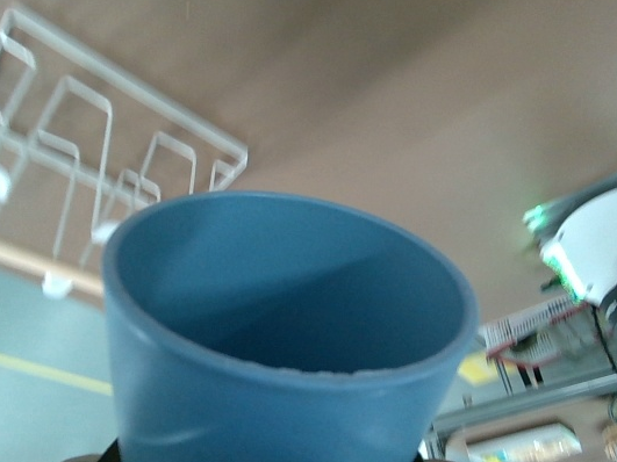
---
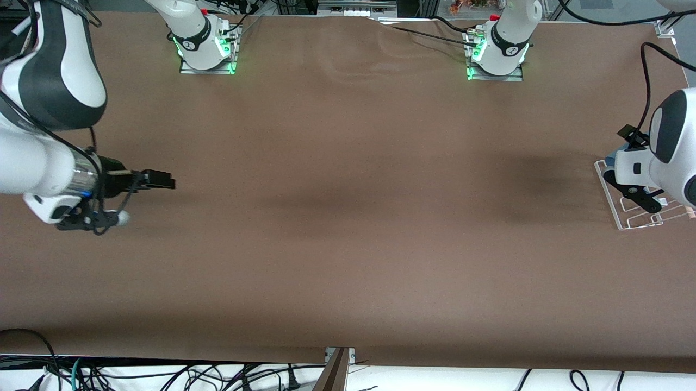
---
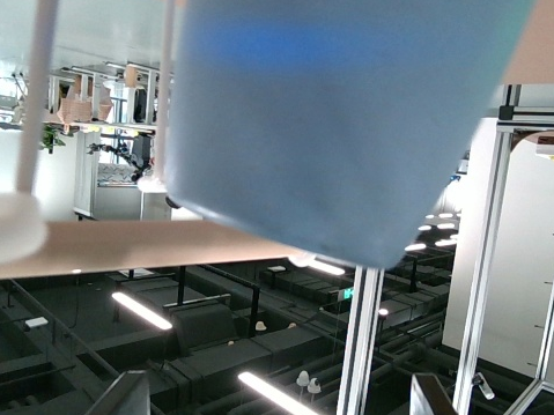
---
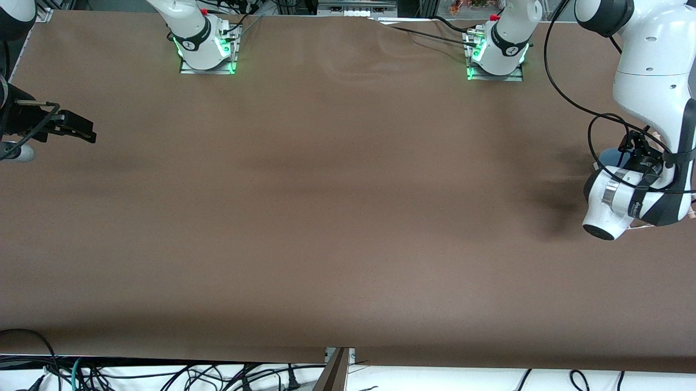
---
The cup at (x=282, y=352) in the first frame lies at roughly 7.1 in from the camera.
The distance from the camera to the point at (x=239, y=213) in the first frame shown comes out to 5.9 in.
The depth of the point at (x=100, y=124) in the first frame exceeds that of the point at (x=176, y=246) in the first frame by 11.3 in.
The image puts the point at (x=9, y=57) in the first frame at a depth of 14.5 in.
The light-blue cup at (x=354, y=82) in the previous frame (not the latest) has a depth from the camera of 3.7 in.
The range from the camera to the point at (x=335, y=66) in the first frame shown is 16.1 in.
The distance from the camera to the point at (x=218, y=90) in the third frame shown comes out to 4.0 in.
